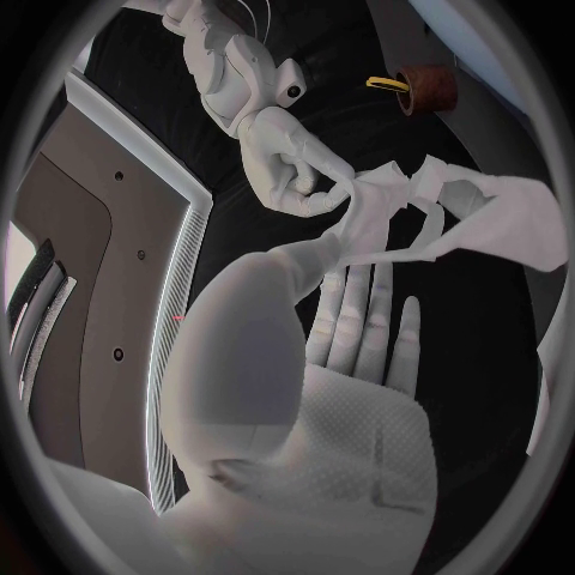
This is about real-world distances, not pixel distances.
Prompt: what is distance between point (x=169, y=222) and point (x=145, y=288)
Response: A string stretched from point (x=169, y=222) to point (x=145, y=288) would measure 522 mm.

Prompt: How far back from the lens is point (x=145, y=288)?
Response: Point (x=145, y=288) sits 993 mm from the camera.

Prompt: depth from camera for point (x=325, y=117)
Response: The depth of point (x=325, y=117) is 885 mm.

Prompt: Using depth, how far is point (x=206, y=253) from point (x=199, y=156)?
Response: The segment joining point (x=206, y=253) and point (x=199, y=156) has a length of 762 mm.

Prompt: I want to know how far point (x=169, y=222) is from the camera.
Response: Point (x=169, y=222) appears at a camera distance of 1182 mm.

